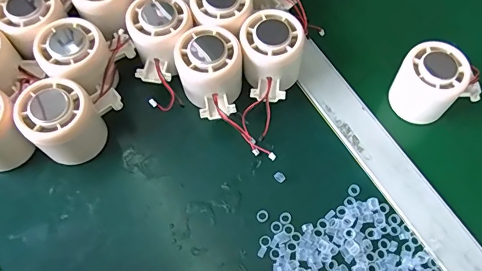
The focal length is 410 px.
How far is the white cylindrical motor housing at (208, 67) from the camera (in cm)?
36.1
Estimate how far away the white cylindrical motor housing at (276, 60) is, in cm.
36.8
